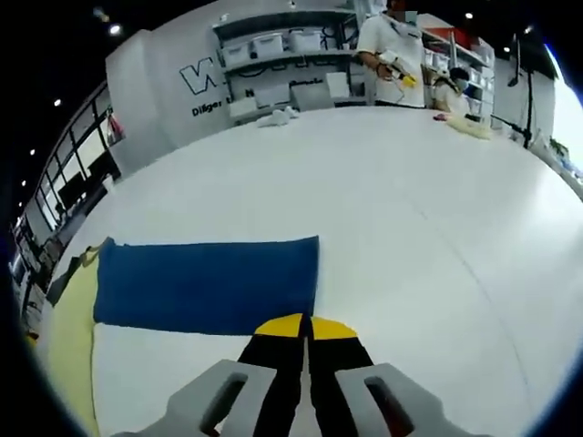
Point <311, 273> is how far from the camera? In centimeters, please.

15.2 centimeters or so.

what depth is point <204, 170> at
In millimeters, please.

Depth: 398 millimeters.

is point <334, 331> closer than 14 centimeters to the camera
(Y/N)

Y.

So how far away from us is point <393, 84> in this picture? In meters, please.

Close to 0.758 meters.

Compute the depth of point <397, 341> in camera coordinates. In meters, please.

The depth is 0.102 meters.

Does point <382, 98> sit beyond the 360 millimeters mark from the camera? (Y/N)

Y.

